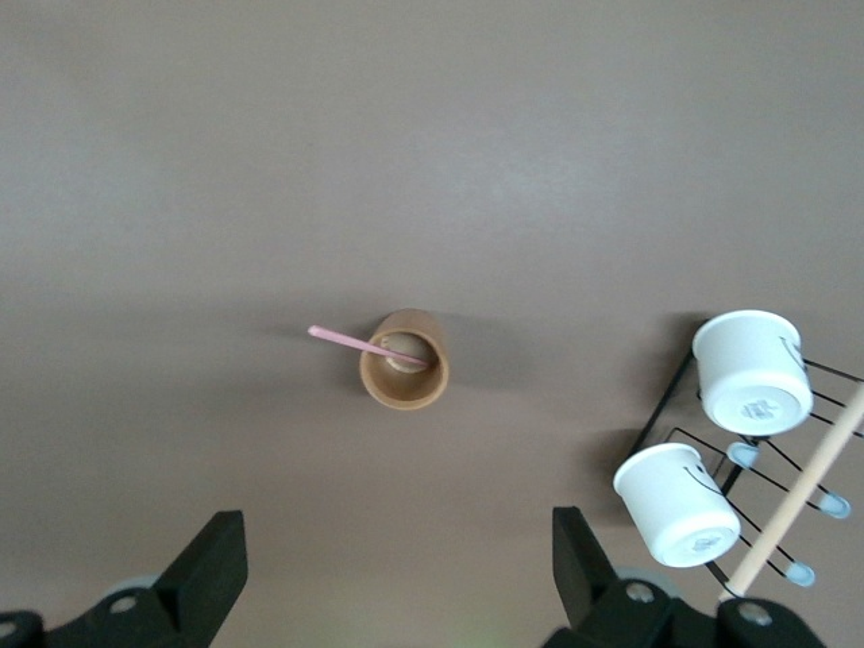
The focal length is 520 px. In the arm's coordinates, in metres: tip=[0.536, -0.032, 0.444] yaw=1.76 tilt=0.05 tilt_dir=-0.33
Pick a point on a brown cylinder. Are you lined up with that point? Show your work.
Brown cylinder: pixel (400, 385)
Where the gripper would land: (431, 318)
Offset right in the image ≈ -0.033 m
Offset up in the image ≈ -0.065 m
Image right, in the arm's axes = (cos(yaw), sin(yaw)) = (cos(1.76), sin(1.76)) = (-0.188, 0.982)
Image up, in the arm's axes = (-sin(yaw), cos(yaw)) = (-0.982, -0.188)
Move = offset right * image right + offset up * image up = -0.033 * (-0.188, 0.982) + (-0.065) * (-0.982, -0.188) = (0.070, -0.020) m
Goal = tip + move = (0.536, -0.032) + (0.070, -0.020) = (0.606, -0.052) m
Length of the move = sqrt(0.070^2 + (-0.020)^2) = 0.073 m
Lined up (within 0.02 m)? 0.073 >= 0.02, so no
